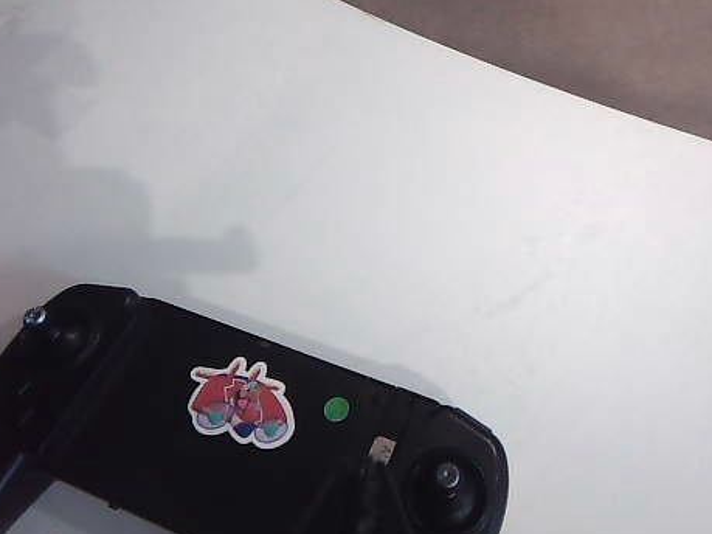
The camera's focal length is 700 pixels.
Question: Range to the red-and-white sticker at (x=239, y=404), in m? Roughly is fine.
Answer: 0.29

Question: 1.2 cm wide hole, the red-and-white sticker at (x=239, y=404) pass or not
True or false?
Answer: false

